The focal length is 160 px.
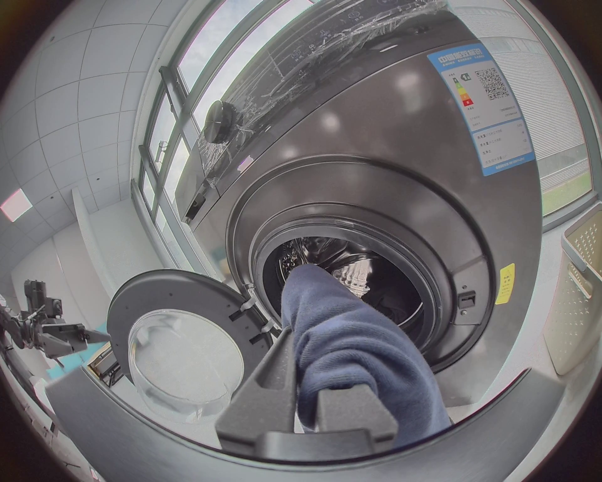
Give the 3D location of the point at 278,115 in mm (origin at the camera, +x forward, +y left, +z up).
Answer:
(144, 24, 130)

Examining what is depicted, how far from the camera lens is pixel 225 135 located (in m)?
0.181

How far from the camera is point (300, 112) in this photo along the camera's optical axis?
0.135 meters

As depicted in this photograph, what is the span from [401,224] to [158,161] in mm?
2969

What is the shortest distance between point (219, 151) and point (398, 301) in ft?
1.377

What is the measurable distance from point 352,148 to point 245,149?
13.0 centimetres

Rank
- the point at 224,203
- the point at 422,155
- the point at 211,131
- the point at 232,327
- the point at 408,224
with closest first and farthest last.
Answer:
the point at 422,155, the point at 408,224, the point at 211,131, the point at 224,203, the point at 232,327

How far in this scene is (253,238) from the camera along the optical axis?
0.881 feet

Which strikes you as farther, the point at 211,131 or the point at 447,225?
the point at 211,131

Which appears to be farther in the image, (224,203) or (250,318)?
(250,318)

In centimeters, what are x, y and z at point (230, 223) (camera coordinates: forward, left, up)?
(27.6, 12.6, 2.9)

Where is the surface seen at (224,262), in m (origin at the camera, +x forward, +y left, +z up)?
(0.355, 0.177, -0.051)

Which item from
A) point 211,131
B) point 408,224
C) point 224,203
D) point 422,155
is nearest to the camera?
point 422,155

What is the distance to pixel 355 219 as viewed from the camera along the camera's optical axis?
17.1 cm

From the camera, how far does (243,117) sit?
0.159 meters

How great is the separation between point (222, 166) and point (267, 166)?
82 millimetres

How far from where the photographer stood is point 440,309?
0.504 ft

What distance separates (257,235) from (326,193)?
0.139m

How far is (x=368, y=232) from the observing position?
0.540ft

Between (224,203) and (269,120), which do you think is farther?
(224,203)

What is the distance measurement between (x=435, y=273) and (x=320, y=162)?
0.566 feet

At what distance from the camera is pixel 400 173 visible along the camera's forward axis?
4.91 inches

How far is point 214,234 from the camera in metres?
0.318
